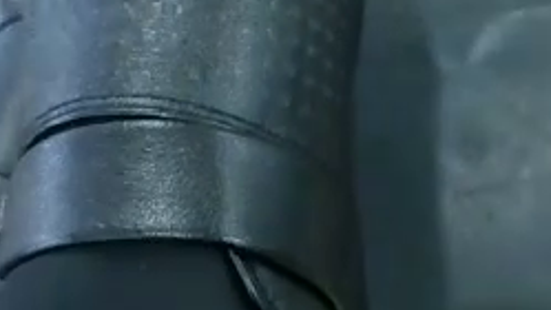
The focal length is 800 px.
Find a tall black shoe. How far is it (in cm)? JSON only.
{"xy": [178, 235], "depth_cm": 11.7}
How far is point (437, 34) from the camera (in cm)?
31.7
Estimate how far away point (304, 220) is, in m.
0.130
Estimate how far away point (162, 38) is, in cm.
13.1
